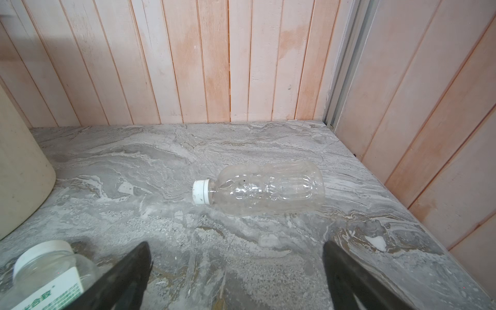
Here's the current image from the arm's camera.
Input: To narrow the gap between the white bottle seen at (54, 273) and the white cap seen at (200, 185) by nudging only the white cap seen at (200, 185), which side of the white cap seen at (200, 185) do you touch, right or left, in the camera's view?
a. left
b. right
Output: b
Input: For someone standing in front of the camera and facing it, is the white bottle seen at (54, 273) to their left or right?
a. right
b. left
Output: a
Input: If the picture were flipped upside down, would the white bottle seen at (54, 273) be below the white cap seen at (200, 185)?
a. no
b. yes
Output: a
